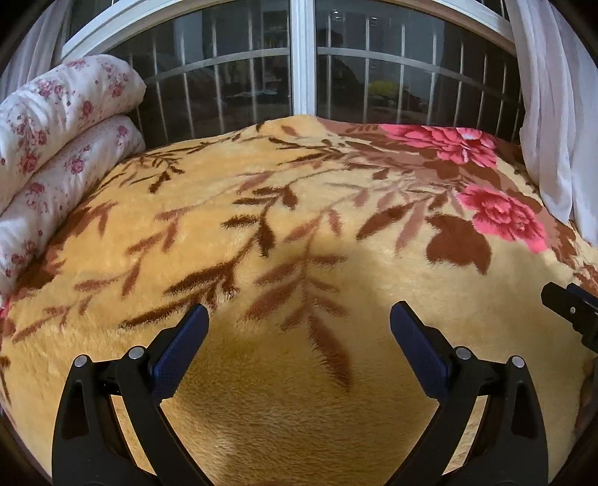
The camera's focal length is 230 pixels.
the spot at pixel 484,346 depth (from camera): 10.9 cm
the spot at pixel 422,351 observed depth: 7.5 cm
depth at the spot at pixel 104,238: 20.9 cm
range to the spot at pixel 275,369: 11.2 cm
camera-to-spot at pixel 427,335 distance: 7.7 cm
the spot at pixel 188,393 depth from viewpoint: 9.3 cm
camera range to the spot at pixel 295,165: 33.2 cm
